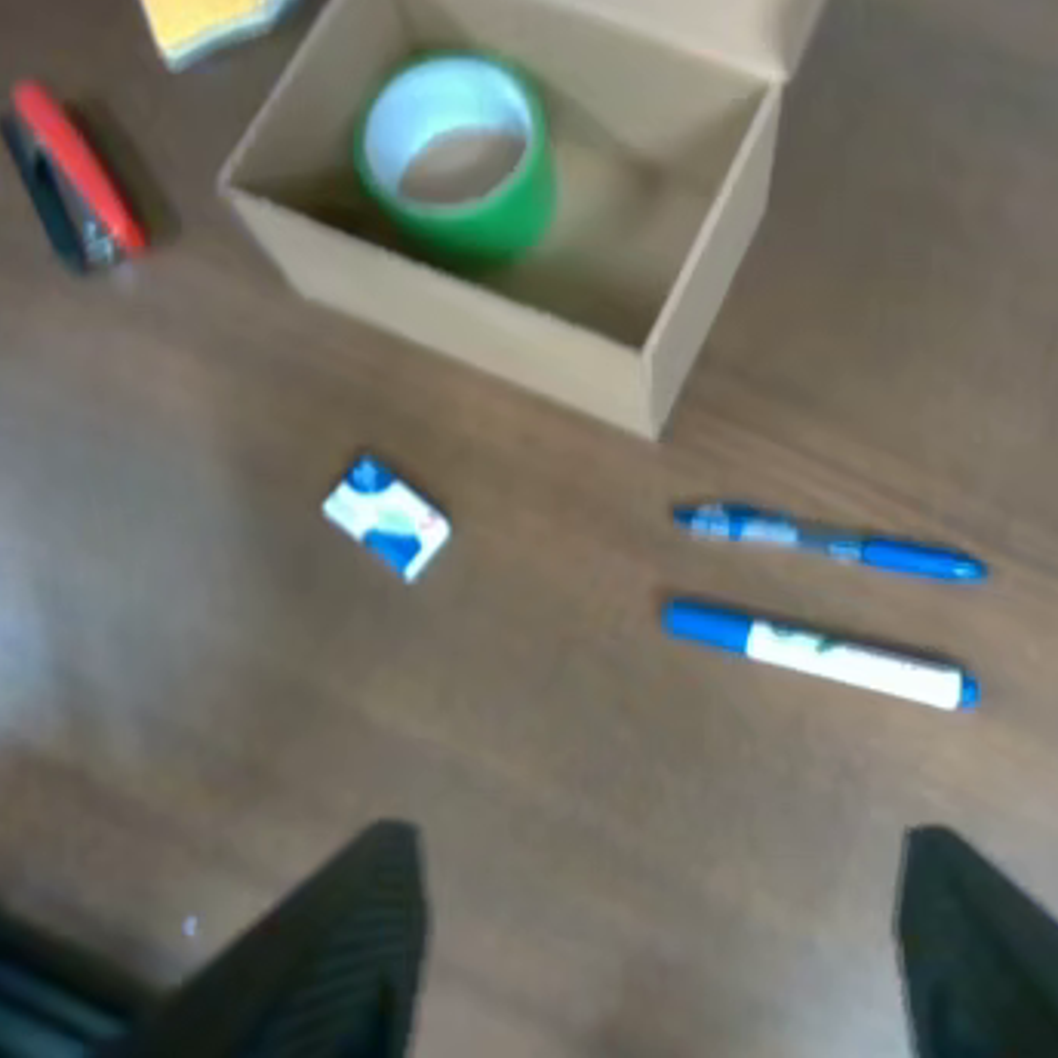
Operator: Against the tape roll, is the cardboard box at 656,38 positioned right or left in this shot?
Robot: Right.
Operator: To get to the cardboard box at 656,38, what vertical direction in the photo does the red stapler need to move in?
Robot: Up.
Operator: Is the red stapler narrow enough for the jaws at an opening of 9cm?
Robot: Yep.
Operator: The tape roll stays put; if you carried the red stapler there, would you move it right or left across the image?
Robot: Right.
